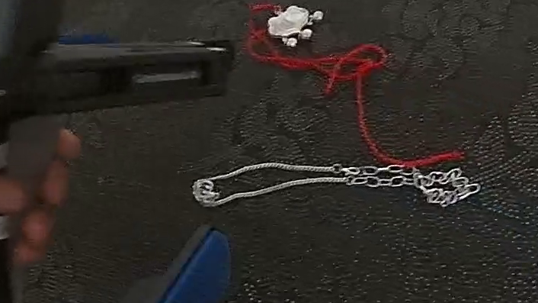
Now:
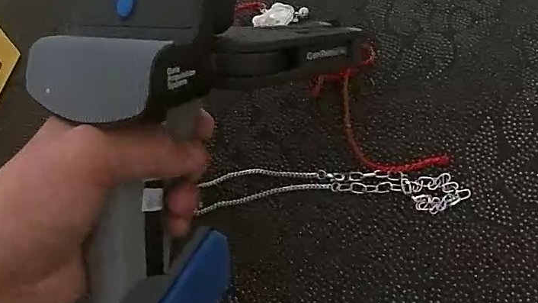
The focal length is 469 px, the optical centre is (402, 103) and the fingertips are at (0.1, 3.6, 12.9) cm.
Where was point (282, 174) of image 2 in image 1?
[298, 168]
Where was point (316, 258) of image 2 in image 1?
[332, 247]
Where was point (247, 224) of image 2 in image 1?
[262, 215]
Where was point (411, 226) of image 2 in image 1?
[423, 217]
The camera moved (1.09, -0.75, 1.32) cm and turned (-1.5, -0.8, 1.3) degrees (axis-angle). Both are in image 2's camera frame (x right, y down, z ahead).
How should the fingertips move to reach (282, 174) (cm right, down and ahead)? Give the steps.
In image 1: (298, 168)
Lens distortion: small
With the camera's turn undone = (298, 168) rotated by (1.5, 0.8, -1.3) degrees = (307, 158)
Parallax in x = 307 − 282 = 25 px
Pixels from centre = 307 − 402 = -95 px
Depth = (focal length × move right − pixels from centre × move ahead) ÷ parallax = (469 × 1.09 − (-95) × 1.32) ÷ 25 = (511.21 − (-125.4)) ÷ 25 = 636.61 ÷ 25 = 25.5 cm
Right of the camera ≈ -6.7 cm
Down from the camera ≈ 4.0 cm
Offset = (right, down, depth) − fingertips = (-6.7, 4.0, 25.5) − (0.1, 3.6, 12.9) = (-6.8, 0.4, 12.6) cm
Between the fingers? no
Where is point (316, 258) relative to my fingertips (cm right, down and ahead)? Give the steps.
In image 1: (332, 247)
Lens distortion: small
With the camera's turn undone = (332, 247) rotated by (1.5, 0.8, -1.3) degrees = (342, 235)
Parallax in x = 342 − 316 = 26 px
Pixels from centre = 342 − 402 = -60 px
Depth = (focal length × move right − pixels from centre × move ahead) ÷ parallax = (469 × 1.09 − (-60) × 1.32) ÷ 26 = (511.21 − (-79.2)) ÷ 26 = 590.41 ÷ 26 = 22.7 cm
Right of the camera ≈ -4.4 cm
Down from the camera ≈ 7.9 cm
Offset = (right, down, depth) − fingertips = (-4.4, 7.9, 22.7) − (0.1, 3.6, 12.9) = (-4.5, 4.3, 9.8) cm
Between the fingers? no
